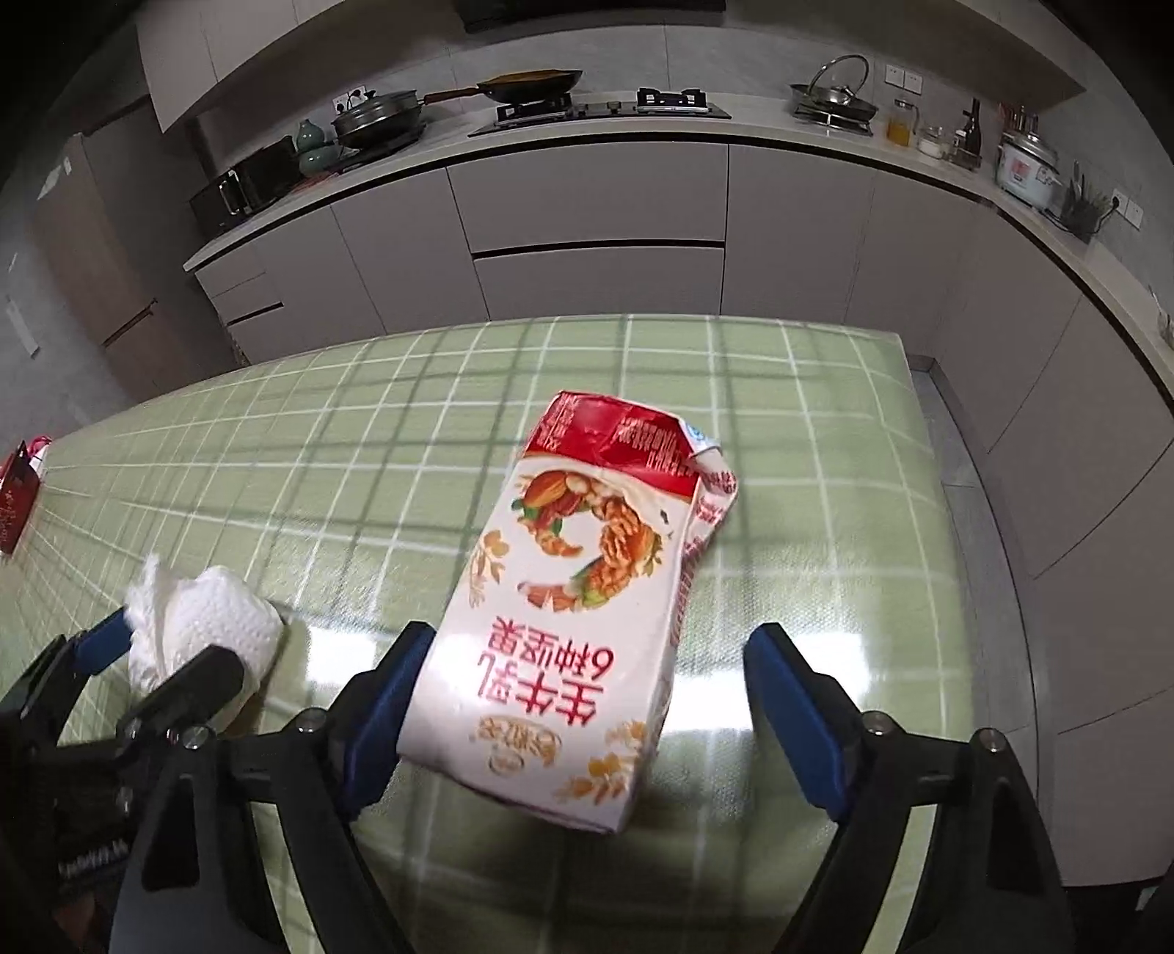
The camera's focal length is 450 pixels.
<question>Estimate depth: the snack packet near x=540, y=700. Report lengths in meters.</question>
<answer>Approximately 0.089 meters.</answer>
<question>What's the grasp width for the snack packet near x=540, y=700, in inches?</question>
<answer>Approximately 2.1 inches.</answer>
